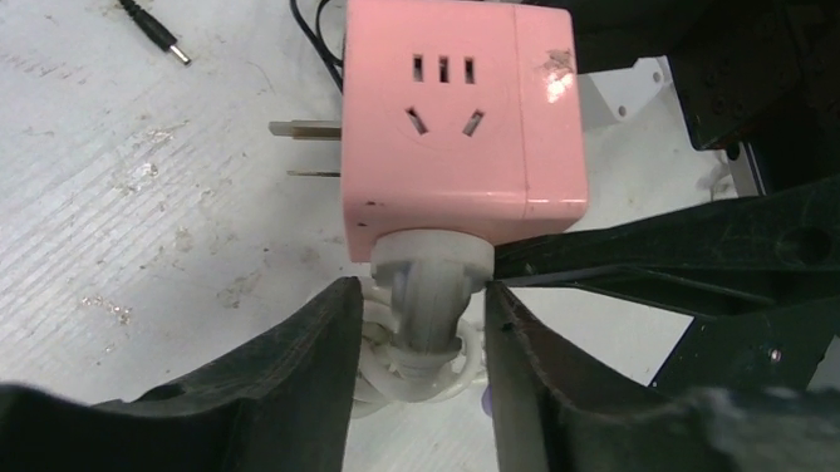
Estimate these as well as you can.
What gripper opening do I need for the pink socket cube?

Around 6 centimetres across.

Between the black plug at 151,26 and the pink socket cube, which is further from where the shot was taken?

The black plug is more distant.

